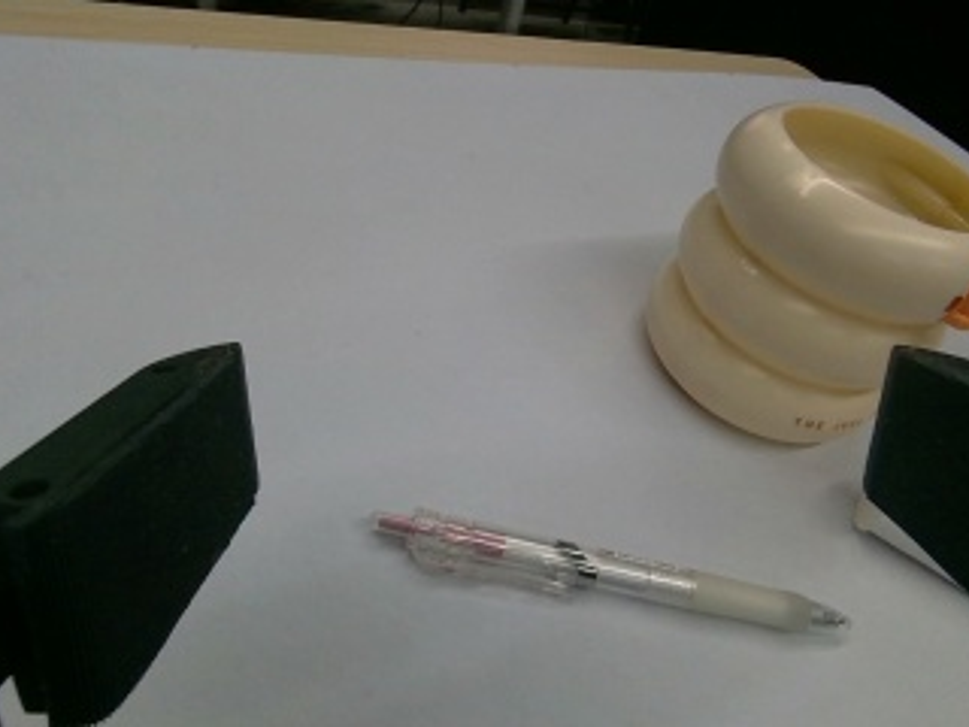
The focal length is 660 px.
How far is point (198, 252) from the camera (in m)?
0.250
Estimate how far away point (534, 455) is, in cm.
22.5
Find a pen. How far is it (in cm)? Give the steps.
Position in the image: (604, 564)
Opposite edges: (371, 529), (832, 634)
Span in the image = sqrt((832 - 371)^2 + (634 - 529)^2) = 473 px
Physical span: about 14.8 cm
Depth = focal length * physical span / span in the image = 660 * 14.8 / 473 = 20.7 cm
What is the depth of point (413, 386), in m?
0.232
